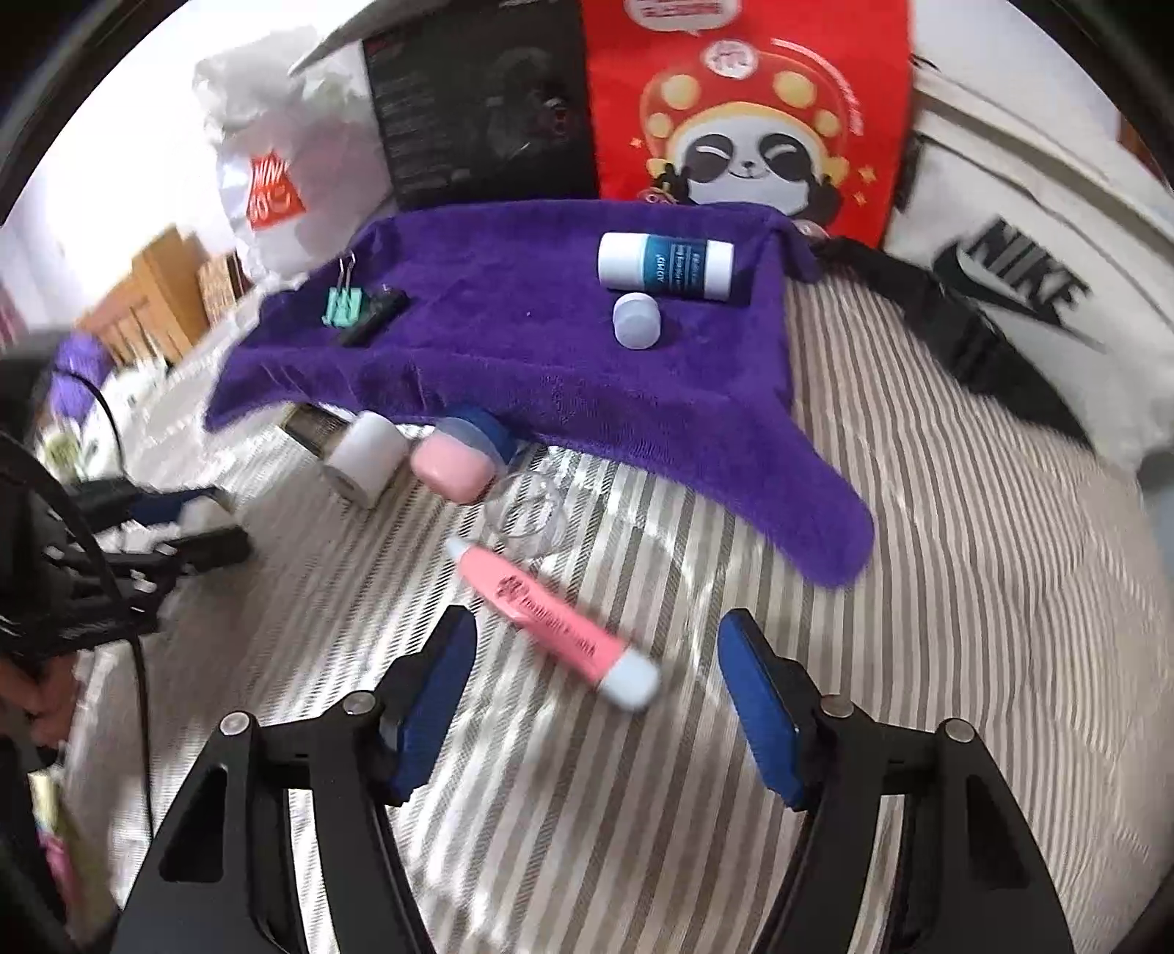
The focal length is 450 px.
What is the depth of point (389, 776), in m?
0.054
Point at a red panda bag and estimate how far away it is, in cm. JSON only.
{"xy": [682, 140], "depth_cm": 24.1}
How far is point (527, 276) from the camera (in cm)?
27.3
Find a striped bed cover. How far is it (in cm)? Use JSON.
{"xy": [552, 862], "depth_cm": 9.6}
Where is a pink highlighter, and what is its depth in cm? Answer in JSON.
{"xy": [613, 667], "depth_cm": 12.2}
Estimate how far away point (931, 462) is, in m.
0.167
